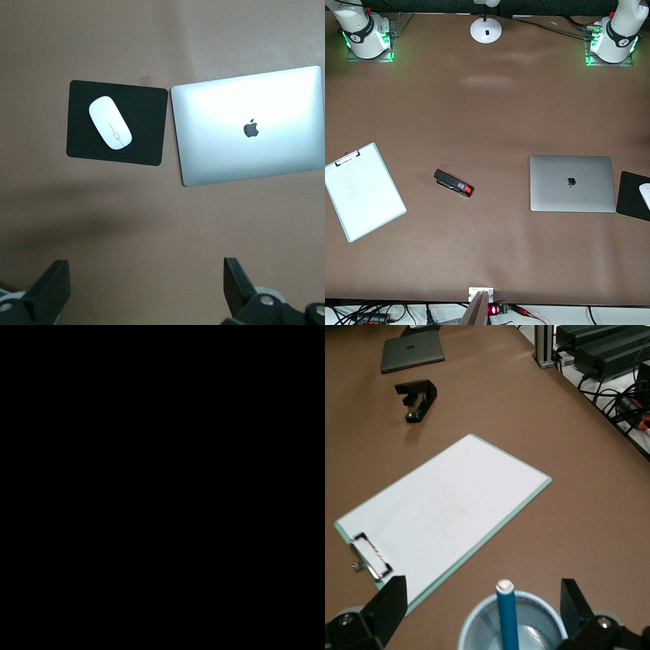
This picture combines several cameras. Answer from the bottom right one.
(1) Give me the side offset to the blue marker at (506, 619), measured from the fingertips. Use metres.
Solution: 0.014 to the right
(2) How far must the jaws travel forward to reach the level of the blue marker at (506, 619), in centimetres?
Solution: 5.2
